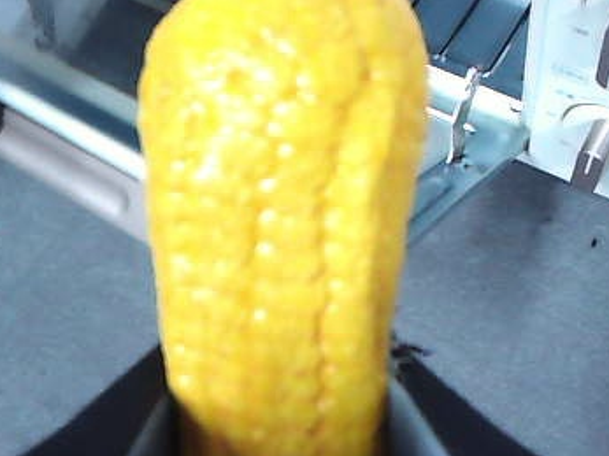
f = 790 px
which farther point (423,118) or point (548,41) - point (548,41)
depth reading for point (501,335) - 37.1 cm
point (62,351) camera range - 40.8 cm
